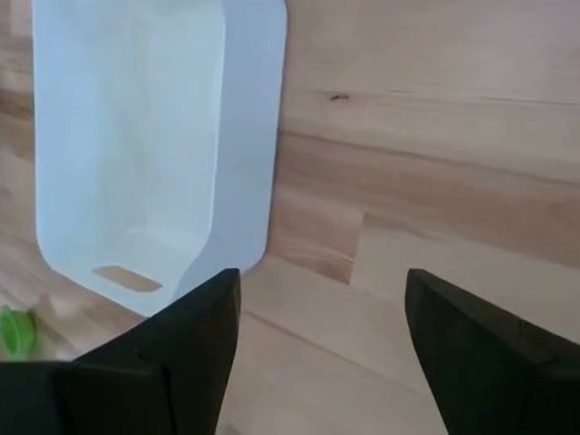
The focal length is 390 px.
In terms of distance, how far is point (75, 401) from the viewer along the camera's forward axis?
3.6 cm

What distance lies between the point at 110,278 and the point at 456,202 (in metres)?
0.209

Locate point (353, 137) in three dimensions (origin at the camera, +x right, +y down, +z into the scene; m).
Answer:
(0.035, -0.044, 0.215)

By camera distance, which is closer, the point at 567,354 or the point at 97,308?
the point at 567,354

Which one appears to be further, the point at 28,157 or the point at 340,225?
the point at 28,157

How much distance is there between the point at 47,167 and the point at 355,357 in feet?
0.749

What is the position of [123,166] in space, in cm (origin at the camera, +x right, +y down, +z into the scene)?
(-12.7, -3.9, 29.5)

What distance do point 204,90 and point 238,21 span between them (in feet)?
0.263

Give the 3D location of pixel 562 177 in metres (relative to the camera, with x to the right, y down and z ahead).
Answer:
(0.116, -0.017, 0.164)

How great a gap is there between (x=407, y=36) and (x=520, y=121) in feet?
0.223

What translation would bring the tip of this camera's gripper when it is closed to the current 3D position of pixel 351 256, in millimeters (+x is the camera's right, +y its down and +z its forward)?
(25, 3, 113)

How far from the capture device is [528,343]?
6.4 cm

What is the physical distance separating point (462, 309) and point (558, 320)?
126 millimetres

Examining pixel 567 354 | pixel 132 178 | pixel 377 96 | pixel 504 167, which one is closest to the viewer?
pixel 567 354

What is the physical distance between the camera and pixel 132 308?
0.205 meters

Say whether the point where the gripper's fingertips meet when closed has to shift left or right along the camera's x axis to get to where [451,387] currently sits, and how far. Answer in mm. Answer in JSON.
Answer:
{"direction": "right", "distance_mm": 23}

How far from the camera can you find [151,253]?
0.285 metres

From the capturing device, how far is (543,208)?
0.168 m

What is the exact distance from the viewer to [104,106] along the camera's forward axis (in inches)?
10.90

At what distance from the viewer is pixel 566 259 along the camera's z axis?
0.542ft

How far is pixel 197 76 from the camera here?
0.271 m

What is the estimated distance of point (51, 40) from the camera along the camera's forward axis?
0.241 m

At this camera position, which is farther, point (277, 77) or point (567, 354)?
point (277, 77)

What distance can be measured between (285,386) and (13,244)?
1.343 ft

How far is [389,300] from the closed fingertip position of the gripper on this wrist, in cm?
11.5

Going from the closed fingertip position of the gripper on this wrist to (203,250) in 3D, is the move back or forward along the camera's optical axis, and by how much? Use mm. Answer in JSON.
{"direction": "forward", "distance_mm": 91}

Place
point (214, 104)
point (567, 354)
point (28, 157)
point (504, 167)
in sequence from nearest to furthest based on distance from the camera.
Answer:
point (567, 354) → point (504, 167) → point (214, 104) → point (28, 157)
